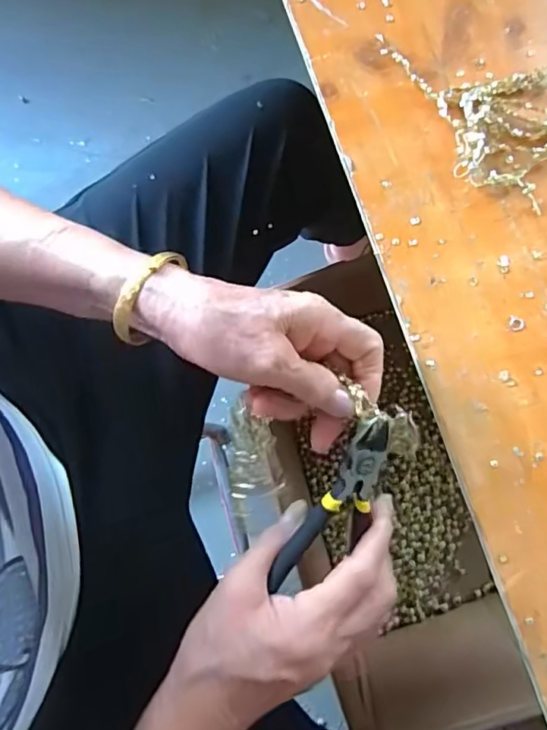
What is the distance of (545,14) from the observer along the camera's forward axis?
0.335m

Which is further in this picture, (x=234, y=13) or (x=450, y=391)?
(x=234, y=13)

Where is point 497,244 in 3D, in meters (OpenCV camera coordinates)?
(0.144, -0.077, 0.320)

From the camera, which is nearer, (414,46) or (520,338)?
(520,338)

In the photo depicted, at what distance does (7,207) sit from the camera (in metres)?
0.317

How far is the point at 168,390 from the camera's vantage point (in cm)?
45.9

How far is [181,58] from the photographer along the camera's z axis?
117.3cm

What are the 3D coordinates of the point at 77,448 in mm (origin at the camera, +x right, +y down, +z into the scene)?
(-145, 58, 448)

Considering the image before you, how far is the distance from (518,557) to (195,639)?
0.176 meters

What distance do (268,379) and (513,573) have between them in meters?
0.172

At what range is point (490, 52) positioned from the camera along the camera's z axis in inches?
13.32

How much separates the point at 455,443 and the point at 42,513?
25.4cm

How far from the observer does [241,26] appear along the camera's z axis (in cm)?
105.9

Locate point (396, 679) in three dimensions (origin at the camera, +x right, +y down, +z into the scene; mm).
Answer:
(153, 366, 695)

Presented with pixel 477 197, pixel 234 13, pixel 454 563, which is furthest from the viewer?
pixel 234 13

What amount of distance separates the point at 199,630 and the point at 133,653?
0.129 meters

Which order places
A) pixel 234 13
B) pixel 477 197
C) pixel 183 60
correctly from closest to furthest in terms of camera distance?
pixel 477 197 < pixel 234 13 < pixel 183 60

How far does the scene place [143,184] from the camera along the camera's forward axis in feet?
1.437

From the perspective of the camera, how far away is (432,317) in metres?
0.320

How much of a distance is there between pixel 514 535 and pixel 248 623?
0.150 meters

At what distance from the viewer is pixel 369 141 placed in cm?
33.9

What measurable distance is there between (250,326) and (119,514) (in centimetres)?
23.7

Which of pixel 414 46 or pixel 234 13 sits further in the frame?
pixel 234 13
